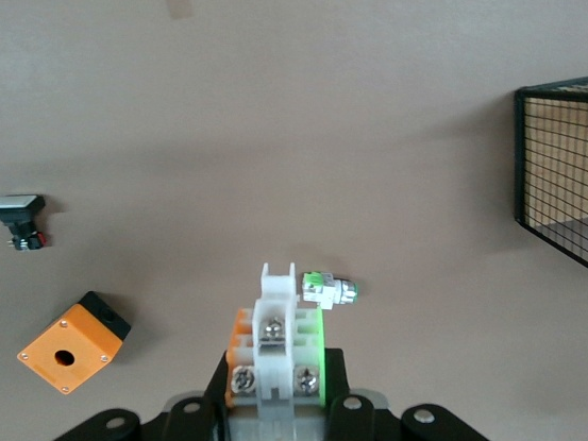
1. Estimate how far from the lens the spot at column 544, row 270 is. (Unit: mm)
509 millimeters
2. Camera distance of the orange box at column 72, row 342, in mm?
457 millimeters
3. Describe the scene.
A gripper with white, orange and green parts on a black mount reaches in from the bottom over a plain greyish surface. An orange block with a dark round hole and a black end lies to the left, with a small black and silver device above it. Part of a black-framed wire mesh container shows at the right edge.
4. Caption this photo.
A gripper over a plain surface with an orange block, small devices and a wire mesh container around it.
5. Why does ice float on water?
Ice is less dense than liquid water because its molecules are spaced farther apart when frozen.
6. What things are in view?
A gripper, an orange block with a black end, a small black and silver device, a small white and green fitting, and a black wire mesh container.
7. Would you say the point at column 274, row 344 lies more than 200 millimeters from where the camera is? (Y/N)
N
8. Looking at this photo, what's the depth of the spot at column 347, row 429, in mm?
102 millimeters
